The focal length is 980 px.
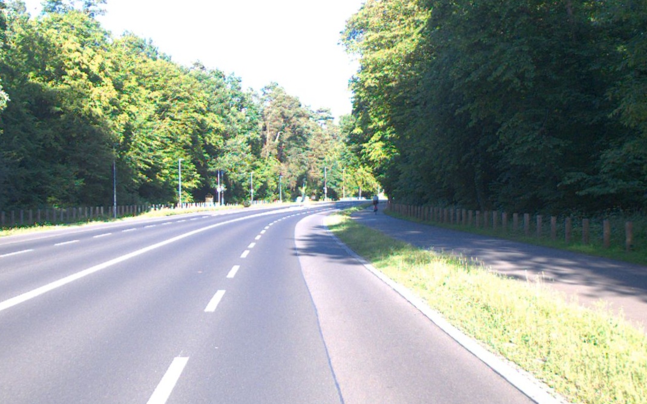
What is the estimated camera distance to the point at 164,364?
8746 millimetres

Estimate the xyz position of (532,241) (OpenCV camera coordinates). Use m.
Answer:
(6.38, 1.13, 30.00)

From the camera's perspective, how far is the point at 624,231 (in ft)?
85.6

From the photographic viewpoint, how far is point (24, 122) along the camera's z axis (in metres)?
60.9

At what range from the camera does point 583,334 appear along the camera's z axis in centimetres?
1019

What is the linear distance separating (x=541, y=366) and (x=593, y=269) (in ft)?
35.3

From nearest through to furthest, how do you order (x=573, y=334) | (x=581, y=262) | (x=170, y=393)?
(x=170, y=393) < (x=573, y=334) < (x=581, y=262)

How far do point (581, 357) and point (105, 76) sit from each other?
6645cm

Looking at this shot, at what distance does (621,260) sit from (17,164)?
4184 cm

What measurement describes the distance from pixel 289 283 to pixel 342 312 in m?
4.15

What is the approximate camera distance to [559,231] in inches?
1237

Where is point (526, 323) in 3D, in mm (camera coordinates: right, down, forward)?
(2343, 1343, 11373)

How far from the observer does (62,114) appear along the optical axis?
227ft

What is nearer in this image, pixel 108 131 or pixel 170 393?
pixel 170 393

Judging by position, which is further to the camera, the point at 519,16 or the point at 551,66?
the point at 551,66

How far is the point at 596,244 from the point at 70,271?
1366 centimetres

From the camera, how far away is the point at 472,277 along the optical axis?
55.9ft

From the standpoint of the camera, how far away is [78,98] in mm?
67279

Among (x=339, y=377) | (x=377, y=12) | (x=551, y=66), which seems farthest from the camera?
(x=377, y=12)

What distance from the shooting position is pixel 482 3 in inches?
1366

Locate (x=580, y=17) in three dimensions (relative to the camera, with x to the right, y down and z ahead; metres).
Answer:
(9.00, -6.16, 34.51)

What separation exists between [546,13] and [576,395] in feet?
98.2

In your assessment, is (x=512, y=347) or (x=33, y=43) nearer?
(x=512, y=347)
